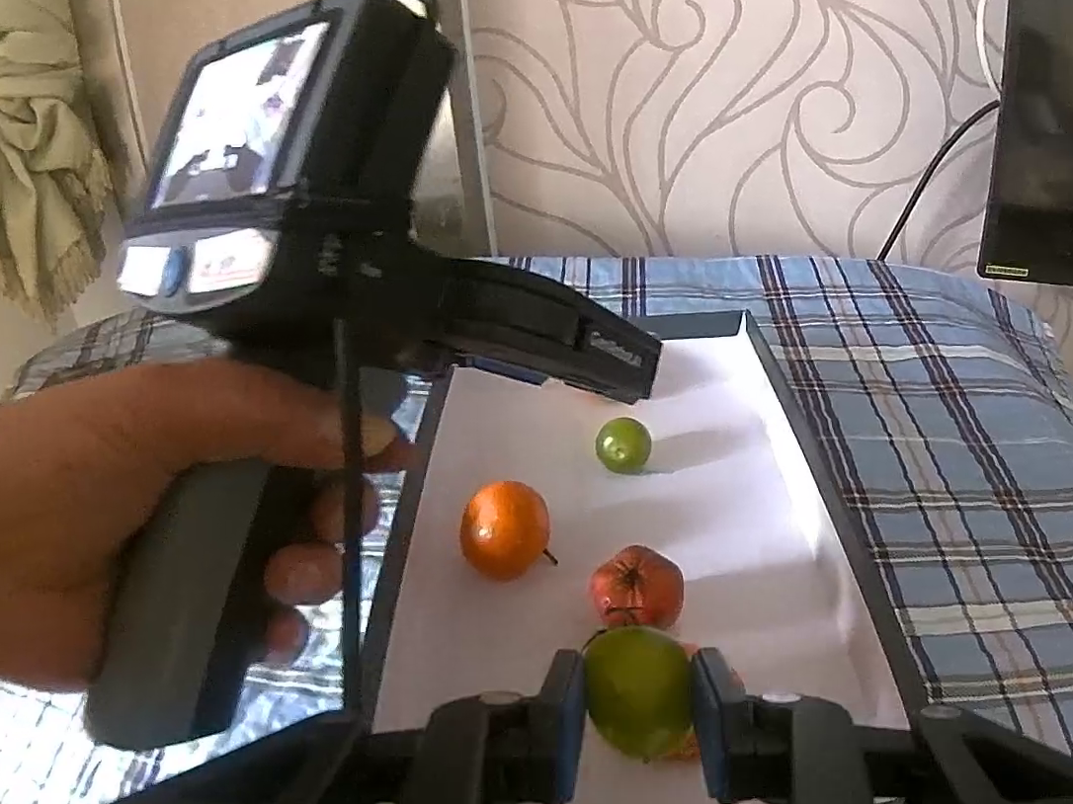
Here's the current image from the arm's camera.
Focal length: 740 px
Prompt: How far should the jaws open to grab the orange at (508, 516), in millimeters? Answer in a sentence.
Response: Side to side, the width of the orange at (508, 516) is about 36 millimeters.

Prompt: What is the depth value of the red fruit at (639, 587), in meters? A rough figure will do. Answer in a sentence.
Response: The distance from the camera to the red fruit at (639, 587) is 0.26 meters.

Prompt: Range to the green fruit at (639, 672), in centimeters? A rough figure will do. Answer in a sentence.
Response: The distance from the camera to the green fruit at (639, 672) is 13 centimeters.

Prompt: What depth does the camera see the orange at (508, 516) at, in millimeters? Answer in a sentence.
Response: The orange at (508, 516) lies at roughly 287 millimeters from the camera.

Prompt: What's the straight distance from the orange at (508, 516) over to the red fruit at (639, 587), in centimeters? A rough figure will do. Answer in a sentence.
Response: The red fruit at (639, 587) lies at a distance from the orange at (508, 516) of about 6 centimeters.

